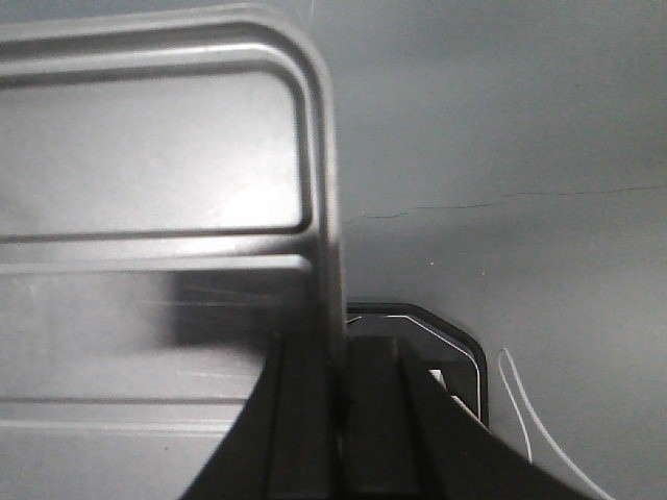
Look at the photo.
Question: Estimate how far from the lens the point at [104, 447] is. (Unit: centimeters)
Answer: Somewhere near 15.5 cm.

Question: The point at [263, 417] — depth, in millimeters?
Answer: Close to 89 mm.

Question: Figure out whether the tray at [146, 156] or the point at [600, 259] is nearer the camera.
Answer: Closer: the tray at [146, 156]

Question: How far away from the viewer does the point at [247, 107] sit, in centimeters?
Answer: 13.3 cm, roughly.

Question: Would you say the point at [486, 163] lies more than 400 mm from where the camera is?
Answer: yes

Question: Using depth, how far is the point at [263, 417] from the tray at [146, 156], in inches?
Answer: Roughly 3.1 in.

